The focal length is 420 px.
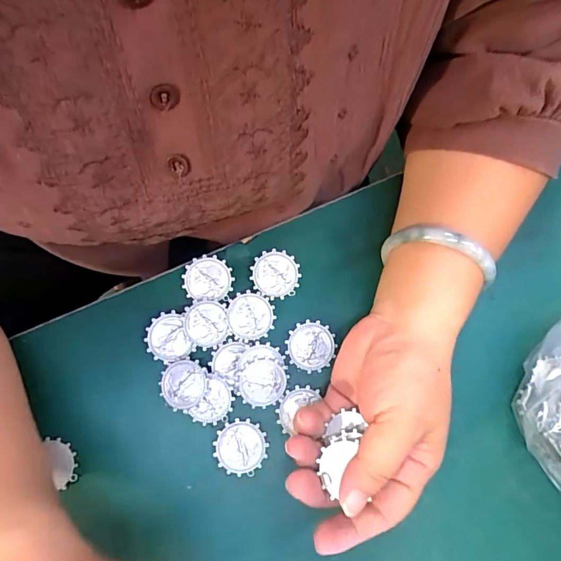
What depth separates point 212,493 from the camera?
0.266 m

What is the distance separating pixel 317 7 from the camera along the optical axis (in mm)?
180

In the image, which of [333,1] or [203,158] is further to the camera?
[203,158]

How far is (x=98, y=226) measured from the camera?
0.794 ft

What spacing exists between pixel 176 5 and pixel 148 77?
34 millimetres

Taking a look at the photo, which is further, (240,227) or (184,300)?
(240,227)

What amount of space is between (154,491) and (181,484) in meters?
0.017

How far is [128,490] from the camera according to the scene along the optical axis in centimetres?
26.4

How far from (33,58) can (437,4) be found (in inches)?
7.26

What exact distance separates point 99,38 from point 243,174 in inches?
3.62

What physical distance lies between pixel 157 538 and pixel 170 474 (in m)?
0.037

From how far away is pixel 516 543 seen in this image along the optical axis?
0.266 m

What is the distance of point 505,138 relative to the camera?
0.798 feet

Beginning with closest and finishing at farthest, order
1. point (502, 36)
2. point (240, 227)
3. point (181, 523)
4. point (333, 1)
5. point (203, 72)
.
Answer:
point (333, 1) < point (203, 72) < point (502, 36) < point (181, 523) < point (240, 227)

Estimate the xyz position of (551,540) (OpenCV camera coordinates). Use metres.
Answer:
(0.172, 0.165, 0.264)

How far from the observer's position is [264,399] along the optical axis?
27.4 cm

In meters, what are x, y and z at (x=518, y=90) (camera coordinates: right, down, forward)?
(0.129, -0.103, 0.226)

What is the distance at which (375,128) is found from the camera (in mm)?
263

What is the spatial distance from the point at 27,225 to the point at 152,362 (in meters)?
0.113

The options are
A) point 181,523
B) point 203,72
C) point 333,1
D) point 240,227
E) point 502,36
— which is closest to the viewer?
point 333,1

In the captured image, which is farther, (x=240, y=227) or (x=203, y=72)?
(x=240, y=227)

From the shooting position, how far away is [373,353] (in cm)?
23.1

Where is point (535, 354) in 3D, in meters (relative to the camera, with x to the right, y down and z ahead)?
(0.169, 0.049, 0.276)
